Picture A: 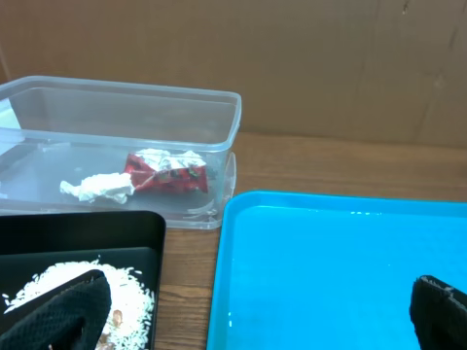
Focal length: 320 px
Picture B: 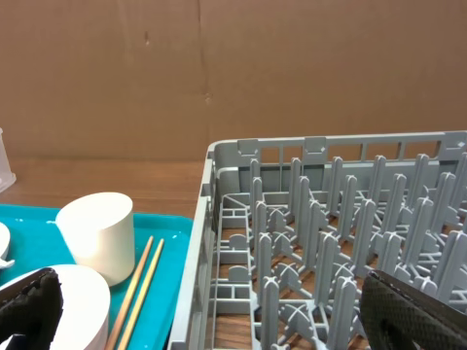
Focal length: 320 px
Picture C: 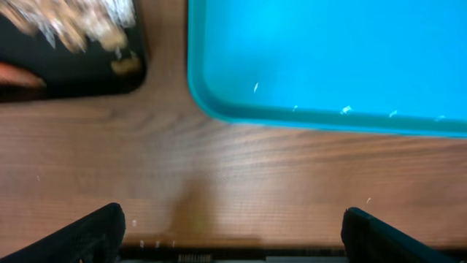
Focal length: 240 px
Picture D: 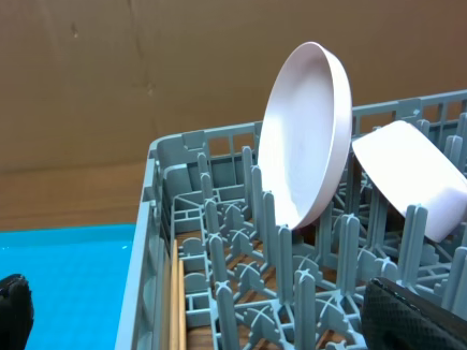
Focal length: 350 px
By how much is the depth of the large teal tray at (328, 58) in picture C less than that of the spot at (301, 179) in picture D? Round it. 13 cm
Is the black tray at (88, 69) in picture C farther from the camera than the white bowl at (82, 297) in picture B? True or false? false
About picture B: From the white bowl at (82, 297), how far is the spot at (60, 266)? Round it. about 4 cm
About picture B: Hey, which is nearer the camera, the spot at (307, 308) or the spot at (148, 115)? the spot at (307, 308)
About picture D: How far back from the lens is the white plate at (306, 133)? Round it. about 37 cm
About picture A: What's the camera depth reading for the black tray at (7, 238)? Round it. about 33 cm
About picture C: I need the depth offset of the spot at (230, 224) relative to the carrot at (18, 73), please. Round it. about 12 cm
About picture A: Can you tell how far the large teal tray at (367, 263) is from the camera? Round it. about 33 cm
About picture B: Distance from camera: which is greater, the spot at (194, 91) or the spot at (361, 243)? the spot at (194, 91)
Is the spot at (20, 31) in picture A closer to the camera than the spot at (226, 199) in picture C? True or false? false
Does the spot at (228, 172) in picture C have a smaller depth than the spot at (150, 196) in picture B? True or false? true
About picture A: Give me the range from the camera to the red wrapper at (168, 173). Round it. about 35 cm
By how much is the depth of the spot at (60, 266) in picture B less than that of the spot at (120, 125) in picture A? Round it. 21 cm
